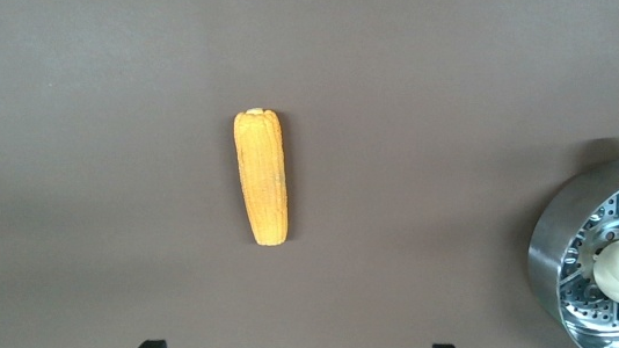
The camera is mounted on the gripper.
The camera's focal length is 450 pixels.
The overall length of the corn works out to 15.6cm.
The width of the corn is 4.9cm.
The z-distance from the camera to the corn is 49.3cm.
